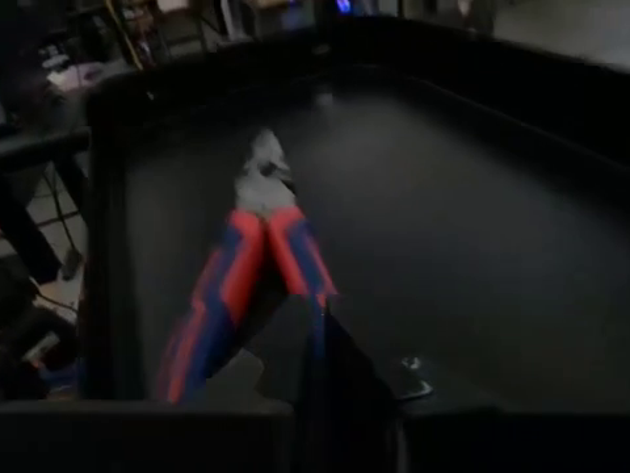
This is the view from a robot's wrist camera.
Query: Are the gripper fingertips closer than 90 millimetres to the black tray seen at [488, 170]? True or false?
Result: false
